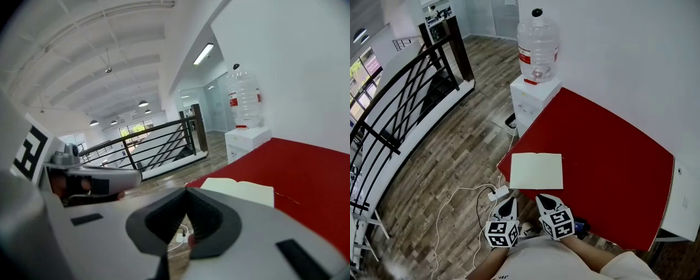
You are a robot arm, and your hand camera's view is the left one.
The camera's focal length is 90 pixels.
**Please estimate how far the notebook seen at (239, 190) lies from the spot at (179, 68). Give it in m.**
2.47

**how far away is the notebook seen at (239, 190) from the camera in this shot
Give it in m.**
0.29

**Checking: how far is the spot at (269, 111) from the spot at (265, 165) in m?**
0.49

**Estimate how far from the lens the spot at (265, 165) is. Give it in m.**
0.34

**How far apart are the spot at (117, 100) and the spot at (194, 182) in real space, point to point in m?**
6.65

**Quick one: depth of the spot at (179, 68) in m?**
1.89

